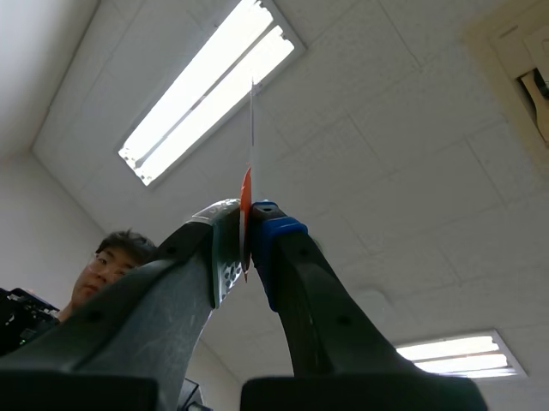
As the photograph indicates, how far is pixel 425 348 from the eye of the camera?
5.657 ft

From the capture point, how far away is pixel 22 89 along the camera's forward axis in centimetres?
157.5

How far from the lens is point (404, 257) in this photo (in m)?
1.48

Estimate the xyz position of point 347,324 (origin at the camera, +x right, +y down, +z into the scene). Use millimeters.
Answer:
(13, 23, 65)

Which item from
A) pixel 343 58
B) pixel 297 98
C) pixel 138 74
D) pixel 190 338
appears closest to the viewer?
pixel 190 338

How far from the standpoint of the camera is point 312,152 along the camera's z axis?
1.39m

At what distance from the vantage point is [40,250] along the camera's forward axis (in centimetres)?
202.5

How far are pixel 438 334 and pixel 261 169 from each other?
1.18 m

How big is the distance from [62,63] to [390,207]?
1676 millimetres

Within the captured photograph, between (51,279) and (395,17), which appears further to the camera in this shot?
(51,279)

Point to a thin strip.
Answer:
(245, 195)

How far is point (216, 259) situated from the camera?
0.10m

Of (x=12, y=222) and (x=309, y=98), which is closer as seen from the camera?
(x=309, y=98)

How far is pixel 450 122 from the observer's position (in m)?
1.13

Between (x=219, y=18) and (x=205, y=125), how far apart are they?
0.44 metres

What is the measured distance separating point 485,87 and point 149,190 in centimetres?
162.9

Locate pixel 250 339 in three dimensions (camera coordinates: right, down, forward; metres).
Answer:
(-0.200, 0.915, 2.246)

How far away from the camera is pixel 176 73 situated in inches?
56.23
